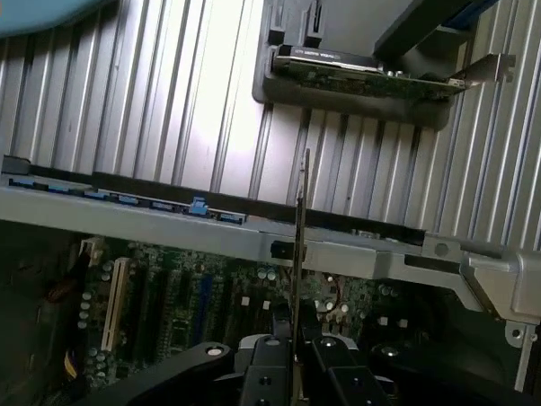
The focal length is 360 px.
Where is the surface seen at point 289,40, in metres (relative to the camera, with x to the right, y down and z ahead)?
(0.019, -0.160, 0.351)

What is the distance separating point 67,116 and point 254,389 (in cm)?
34.9

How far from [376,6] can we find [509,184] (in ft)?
0.776

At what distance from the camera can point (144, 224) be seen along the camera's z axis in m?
0.188

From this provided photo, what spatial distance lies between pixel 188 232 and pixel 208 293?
0.167 metres

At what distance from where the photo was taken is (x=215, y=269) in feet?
1.124

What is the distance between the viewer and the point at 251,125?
36.1 centimetres

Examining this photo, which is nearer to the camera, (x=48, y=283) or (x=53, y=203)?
(x=53, y=203)

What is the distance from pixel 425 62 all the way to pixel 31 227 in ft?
1.256

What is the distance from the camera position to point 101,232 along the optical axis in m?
0.185

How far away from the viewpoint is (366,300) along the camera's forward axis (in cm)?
35.6

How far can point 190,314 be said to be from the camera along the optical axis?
1.119 feet

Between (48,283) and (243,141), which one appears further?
(243,141)

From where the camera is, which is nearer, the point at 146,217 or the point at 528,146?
the point at 146,217

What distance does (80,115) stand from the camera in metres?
0.342

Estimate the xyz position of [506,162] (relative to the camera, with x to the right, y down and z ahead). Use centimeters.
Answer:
(25.7, -4.4, 38.7)

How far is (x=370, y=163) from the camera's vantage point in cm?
37.3
